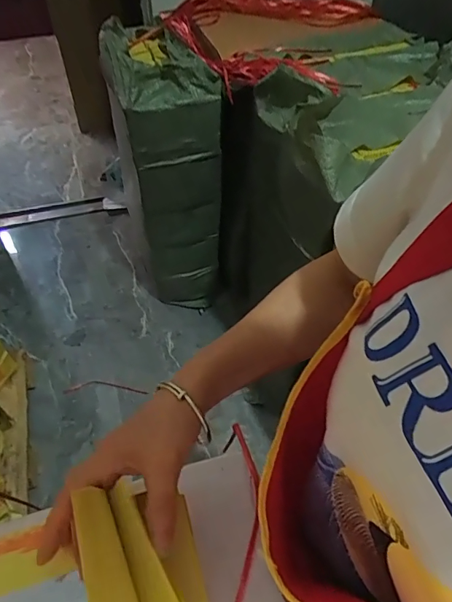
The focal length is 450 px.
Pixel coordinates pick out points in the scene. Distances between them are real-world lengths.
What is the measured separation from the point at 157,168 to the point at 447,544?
1186 mm

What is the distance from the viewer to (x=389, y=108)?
104.9 cm

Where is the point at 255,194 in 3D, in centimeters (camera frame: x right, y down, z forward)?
(9.5, -34.4, 143.5)

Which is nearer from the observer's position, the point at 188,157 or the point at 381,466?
the point at 381,466

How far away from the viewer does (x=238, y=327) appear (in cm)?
36.3

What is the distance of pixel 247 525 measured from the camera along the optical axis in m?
0.448

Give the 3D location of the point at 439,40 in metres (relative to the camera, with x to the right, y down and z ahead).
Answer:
(0.654, -0.800, 1.369)

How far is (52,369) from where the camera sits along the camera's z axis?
158.7 cm

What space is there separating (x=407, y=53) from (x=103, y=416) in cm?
144.0

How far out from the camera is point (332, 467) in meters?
0.207

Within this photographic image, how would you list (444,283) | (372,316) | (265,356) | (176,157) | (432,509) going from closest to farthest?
(432,509) < (444,283) < (372,316) < (265,356) < (176,157)

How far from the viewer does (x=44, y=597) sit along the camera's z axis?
0.288 m

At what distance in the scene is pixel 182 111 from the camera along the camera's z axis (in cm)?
112.0

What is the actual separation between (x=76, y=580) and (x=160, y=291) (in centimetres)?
140.9

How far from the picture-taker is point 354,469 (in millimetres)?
190

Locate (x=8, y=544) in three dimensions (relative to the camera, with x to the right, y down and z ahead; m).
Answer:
(-0.151, 0.169, 0.310)

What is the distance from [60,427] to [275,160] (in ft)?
3.442

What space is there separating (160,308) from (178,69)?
933mm

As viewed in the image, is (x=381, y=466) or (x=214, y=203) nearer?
(x=381, y=466)

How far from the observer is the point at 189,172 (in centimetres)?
129.1

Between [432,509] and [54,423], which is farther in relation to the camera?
[54,423]

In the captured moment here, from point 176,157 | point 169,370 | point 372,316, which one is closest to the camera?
point 372,316

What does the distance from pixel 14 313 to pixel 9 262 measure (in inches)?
14.36
